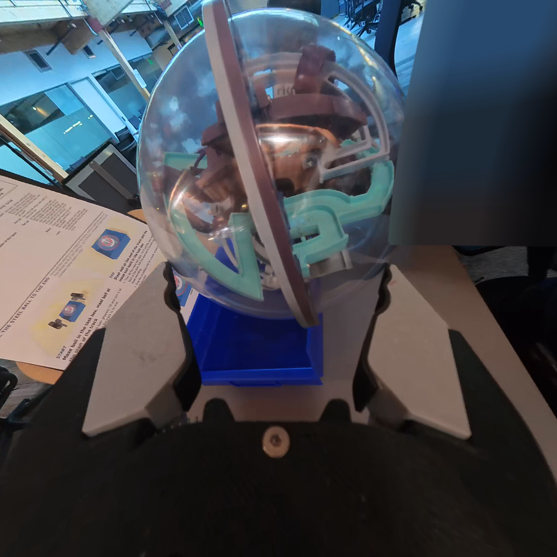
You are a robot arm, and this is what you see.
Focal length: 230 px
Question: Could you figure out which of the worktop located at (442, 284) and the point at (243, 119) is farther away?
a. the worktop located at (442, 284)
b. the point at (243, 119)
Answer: a

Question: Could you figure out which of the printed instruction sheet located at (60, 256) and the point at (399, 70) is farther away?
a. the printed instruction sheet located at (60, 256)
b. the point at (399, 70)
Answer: b

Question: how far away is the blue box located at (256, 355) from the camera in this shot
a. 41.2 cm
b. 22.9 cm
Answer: a

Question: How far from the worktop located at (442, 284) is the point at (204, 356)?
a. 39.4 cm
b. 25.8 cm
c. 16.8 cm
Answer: a

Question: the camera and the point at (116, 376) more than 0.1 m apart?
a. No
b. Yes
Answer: a

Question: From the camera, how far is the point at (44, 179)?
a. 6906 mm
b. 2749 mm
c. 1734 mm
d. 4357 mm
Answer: d

